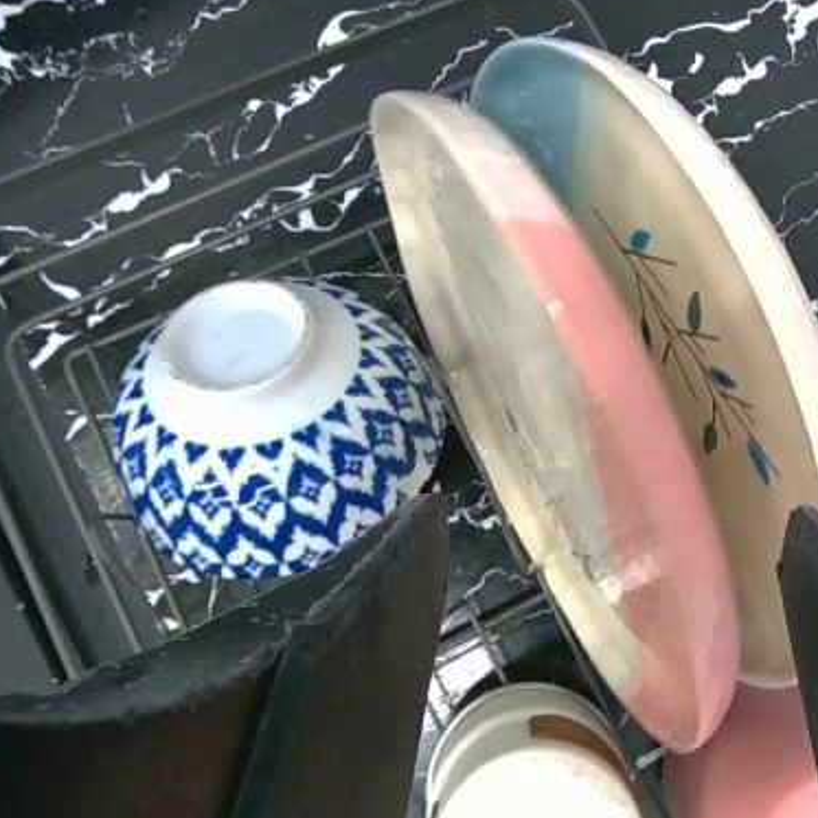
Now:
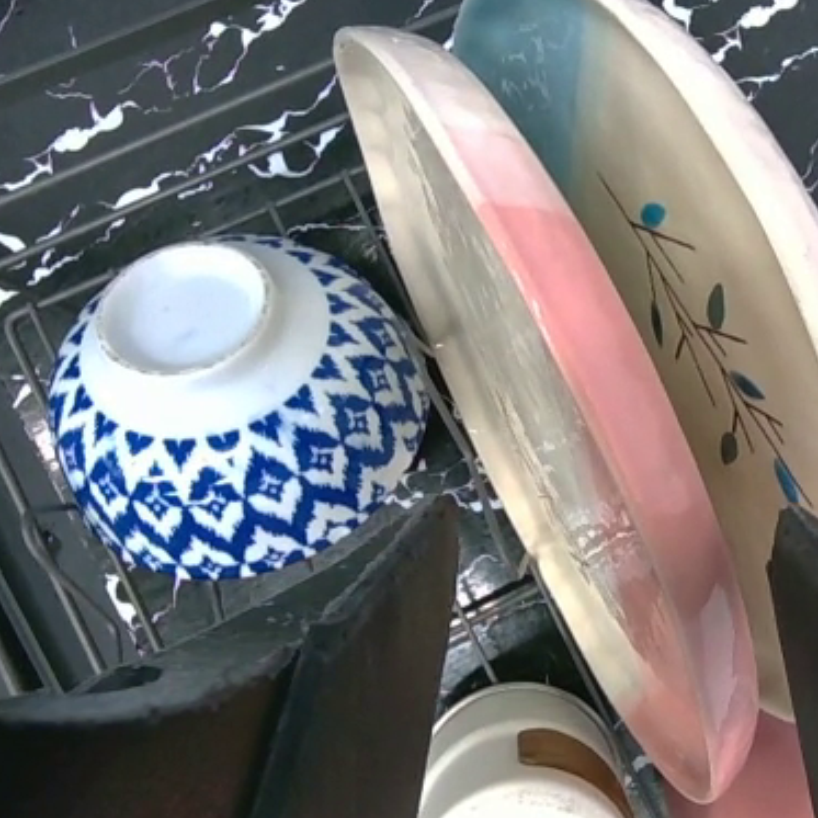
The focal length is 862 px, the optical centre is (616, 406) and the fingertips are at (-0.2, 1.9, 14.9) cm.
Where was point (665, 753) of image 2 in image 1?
[661, 723]
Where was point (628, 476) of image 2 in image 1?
[628, 462]
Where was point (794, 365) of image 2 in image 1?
[760, 356]
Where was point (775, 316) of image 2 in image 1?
[742, 316]
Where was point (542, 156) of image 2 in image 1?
[555, 187]
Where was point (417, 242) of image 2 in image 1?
[435, 282]
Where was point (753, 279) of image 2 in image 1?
[723, 285]
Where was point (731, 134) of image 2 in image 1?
[704, 170]
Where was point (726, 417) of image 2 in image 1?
[707, 409]
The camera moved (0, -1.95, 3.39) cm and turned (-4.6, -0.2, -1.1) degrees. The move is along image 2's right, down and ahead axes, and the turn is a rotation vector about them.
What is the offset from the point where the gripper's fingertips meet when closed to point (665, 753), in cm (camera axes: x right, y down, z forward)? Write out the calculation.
Same point in image 1: (661, 723)
Lens distortion: small
With the camera's turn undone = (661, 723) rotated by (4.6, 0.2, 1.1) degrees = (658, 647)
Disparity in y = 647 - 753 = -106 px
Pixels from centre = 647 - 406 = 241 px
Depth = (focal length × move down - pixels from centre × move ahead) / disparity = (862 × (-1.95) - 241 × 3.39) / (-106) = (-1680.9 - 816.99) / (-106) = -2497.89 / (-106) = 23.6 cm
Right of the camera = (x - centre x) × depth / focal length = (665 - 616) × 23.6 / 862 = 1.3 cm
Down from the camera = (y - centre y) × depth / focal length = (753 - 406) × 23.6 / 862 = 9.5 cm
From the fingertips = (right, down, depth) - fingertips = (1.3, 9.5, 23.6) - (-0.2, 1.9, 14.9) = (1.5, 7.6, 8.7) cm
Between the fingers? no
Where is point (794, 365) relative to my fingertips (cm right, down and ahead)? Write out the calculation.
Same point in image 1: (760, 356)
Lens distortion: small
With the camera's turn undone = (760, 356) rotated by (4.6, 0.2, 1.1) degrees = (766, 289)
Disparity in y = 289 - 365 = -76 px
Pixels from centre = 289 - 406 = -117 px
Depth = (focal length × move down - pixels from centre × move ahead) / disparity = (862 × (-1.95) - (-117) × 3.39) / (-76) = (-1680.9 - (-396.63)) / (-76) = -1284.27 / (-76) = 16.9 cm
Right of the camera = (x - centre x) × depth / focal length = (794 - 616) × 16.9 / 862 = 3.5 cm
Down from the camera = (y - centre y) × depth / focal length = (365 - 406) × 16.9 / 862 = -0.8 cm
From the fingertips = (right, down, depth) - fingertips = (3.5, -0.8, 16.9) - (-0.2, 1.9, 14.9) = (3.7, -2.7, 2.0) cm
Between the fingers? no
